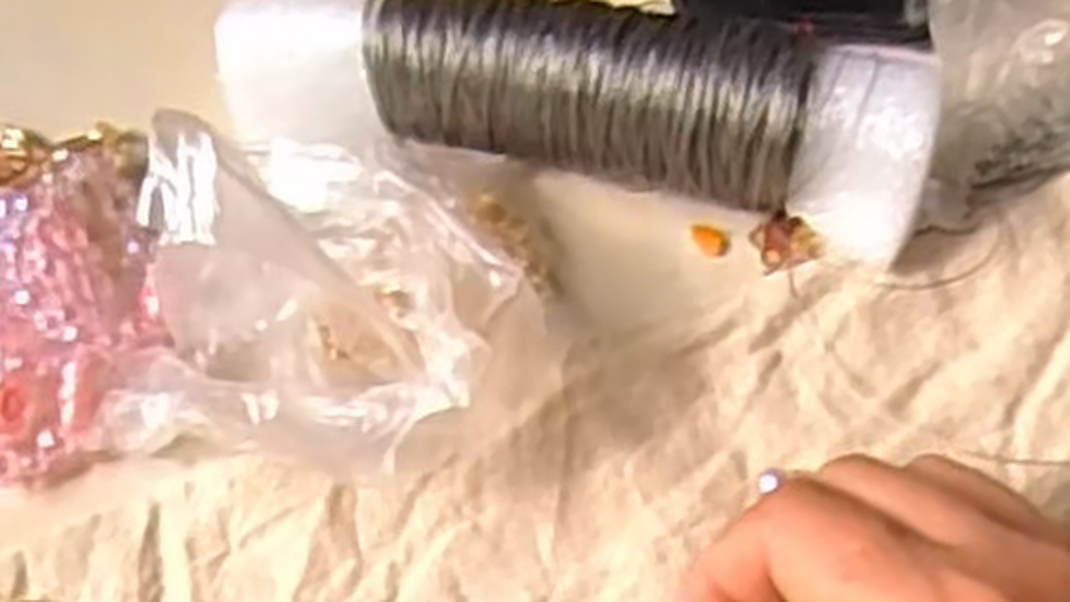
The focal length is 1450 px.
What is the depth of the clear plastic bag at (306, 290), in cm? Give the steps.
Opposite edges: (120, 390), (556, 387)
Physical size ≈ 10.4 cm
Apparent size = √((556 - 120)² + (390 - 387)²) = 436 px
Depth = focal length · physical size / apparent size = 1450 · 10.4 / 436 = 34.6 cm
